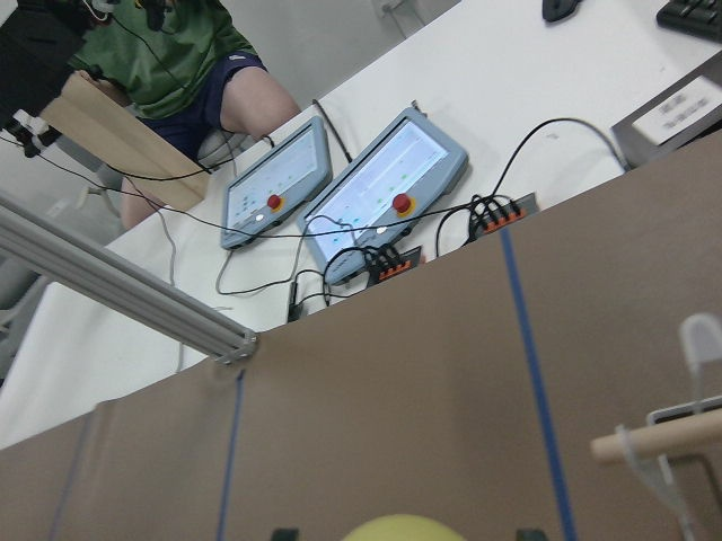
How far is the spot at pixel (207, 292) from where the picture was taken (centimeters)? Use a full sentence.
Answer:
The camera is separated from the spot at pixel (207, 292) by 111.4 centimeters.
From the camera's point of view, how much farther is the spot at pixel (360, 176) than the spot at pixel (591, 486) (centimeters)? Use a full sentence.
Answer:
Relative to the spot at pixel (591, 486), the spot at pixel (360, 176) is further back by 52.2 centimeters.
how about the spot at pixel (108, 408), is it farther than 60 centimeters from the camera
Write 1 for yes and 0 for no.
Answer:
1
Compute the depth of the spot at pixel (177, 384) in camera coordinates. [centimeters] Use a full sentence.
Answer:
The spot at pixel (177, 384) appears at a camera distance of 81.3 centimeters.
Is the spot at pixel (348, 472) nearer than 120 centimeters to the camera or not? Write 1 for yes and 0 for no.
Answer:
1
